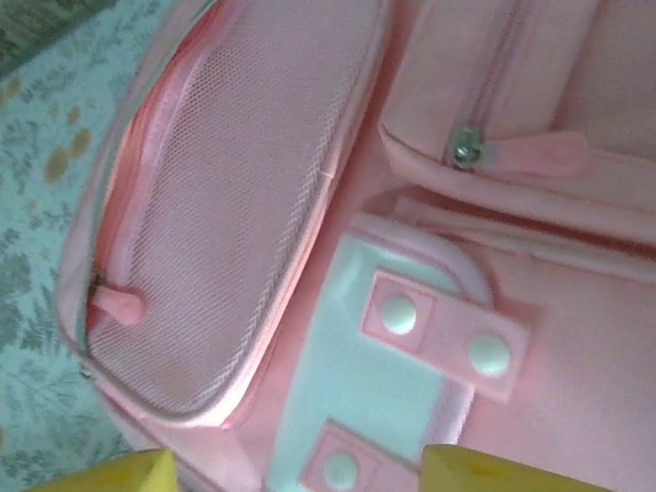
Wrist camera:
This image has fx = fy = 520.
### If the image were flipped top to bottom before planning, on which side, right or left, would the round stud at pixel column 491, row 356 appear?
right

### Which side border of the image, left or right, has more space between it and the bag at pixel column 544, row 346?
left

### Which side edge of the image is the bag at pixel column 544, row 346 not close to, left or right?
left

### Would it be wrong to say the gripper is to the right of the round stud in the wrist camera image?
yes

